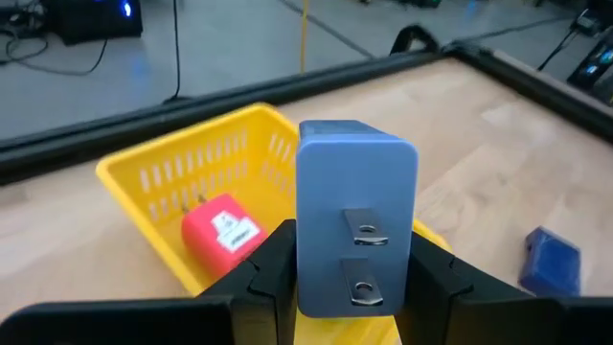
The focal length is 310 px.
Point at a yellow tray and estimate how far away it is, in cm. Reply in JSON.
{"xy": [228, 154], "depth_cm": 21.3}
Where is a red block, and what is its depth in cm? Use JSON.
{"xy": [224, 235], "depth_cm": 16.7}
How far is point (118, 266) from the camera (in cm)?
17.6
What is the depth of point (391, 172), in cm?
7.4
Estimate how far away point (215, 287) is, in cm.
6.3
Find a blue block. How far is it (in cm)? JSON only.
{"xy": [550, 277], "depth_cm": 22.2}
